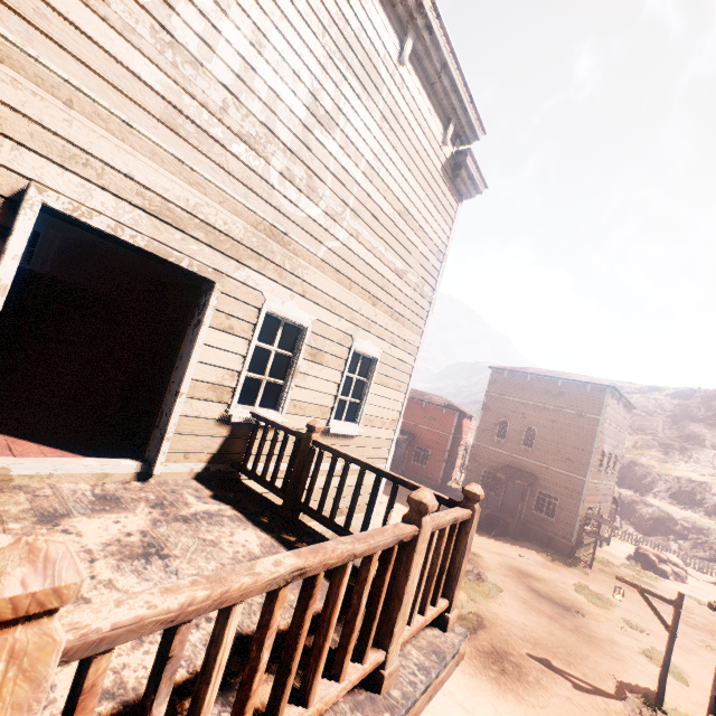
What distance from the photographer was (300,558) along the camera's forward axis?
1.37 m

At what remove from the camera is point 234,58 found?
3891 mm

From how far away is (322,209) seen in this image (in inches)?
206

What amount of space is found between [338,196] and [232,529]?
465 cm

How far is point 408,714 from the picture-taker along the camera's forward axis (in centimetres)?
211

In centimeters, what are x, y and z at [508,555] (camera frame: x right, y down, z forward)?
(828, 1087, 1970)

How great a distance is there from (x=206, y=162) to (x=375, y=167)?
3.06 metres

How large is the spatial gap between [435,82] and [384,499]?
72.4 ft

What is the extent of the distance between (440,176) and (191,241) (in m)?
5.82

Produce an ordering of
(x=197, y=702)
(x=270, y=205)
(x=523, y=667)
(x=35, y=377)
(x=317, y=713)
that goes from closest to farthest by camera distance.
1. (x=197, y=702)
2. (x=317, y=713)
3. (x=270, y=205)
4. (x=35, y=377)
5. (x=523, y=667)

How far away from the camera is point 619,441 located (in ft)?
87.7

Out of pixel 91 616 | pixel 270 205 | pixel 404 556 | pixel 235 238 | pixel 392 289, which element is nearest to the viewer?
pixel 91 616

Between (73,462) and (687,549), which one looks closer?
(73,462)

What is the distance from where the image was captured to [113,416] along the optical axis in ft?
17.0

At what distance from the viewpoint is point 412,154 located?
6719mm

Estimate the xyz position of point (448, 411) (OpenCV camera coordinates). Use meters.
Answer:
(7.52, 4.44, 29.91)

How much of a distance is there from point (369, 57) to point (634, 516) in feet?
143

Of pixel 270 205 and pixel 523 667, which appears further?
pixel 523 667

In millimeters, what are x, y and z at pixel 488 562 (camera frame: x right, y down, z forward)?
(6508, 10194, 17875)

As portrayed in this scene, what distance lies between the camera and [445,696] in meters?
8.64

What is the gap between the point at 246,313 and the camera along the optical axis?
14.9 feet

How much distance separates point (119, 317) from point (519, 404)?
26.5 m

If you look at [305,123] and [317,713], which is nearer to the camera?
[317,713]
